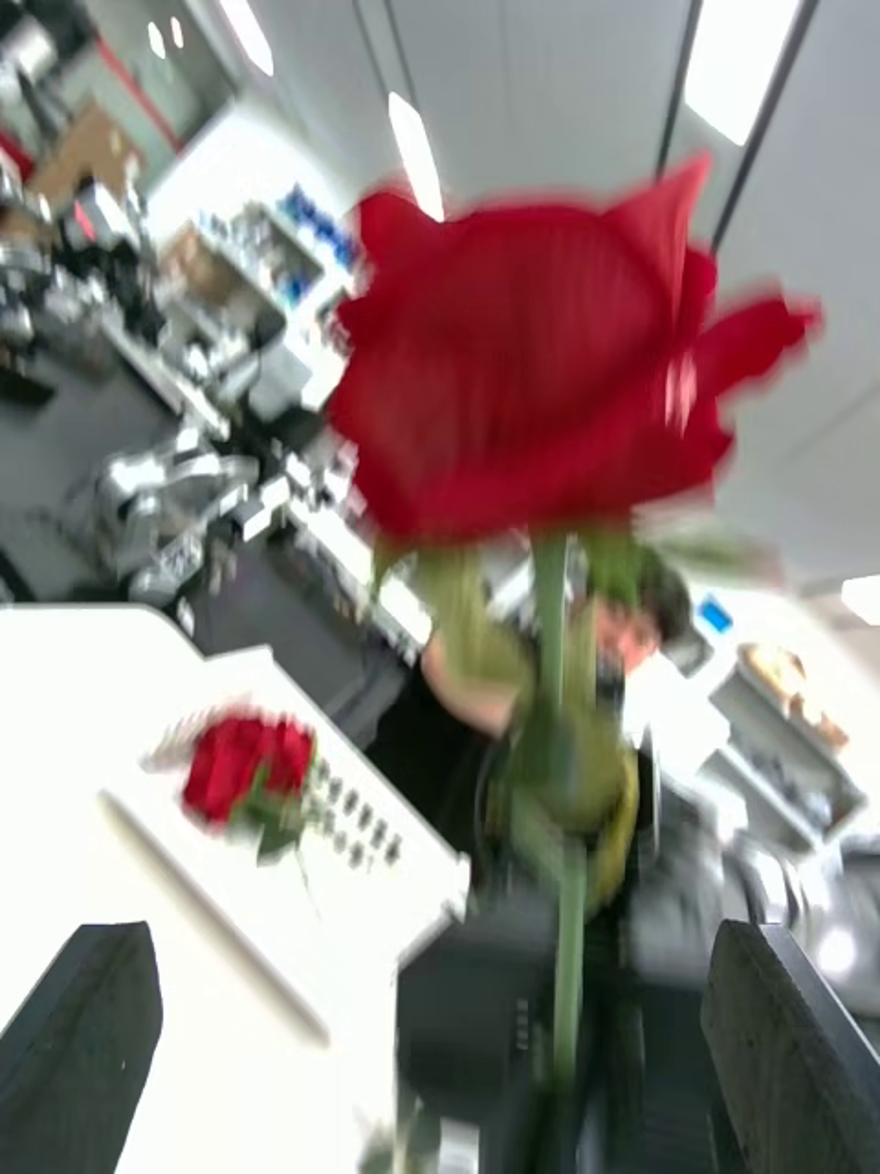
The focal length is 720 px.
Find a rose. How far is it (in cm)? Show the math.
Pixel: (224, 764)
Edge pixels: (193, 756), (303, 785)
Span in pixels = √((303 - 193)² + (785 - 756)²) = 114 px
Real span ≈ 12.1 cm
Distance from the camera = focal length · real span / span in pixels = 720 · 12.1 / 114 = 76.4 cm
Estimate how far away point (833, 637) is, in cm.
513.8
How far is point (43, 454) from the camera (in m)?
3.366
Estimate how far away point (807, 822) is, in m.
4.976
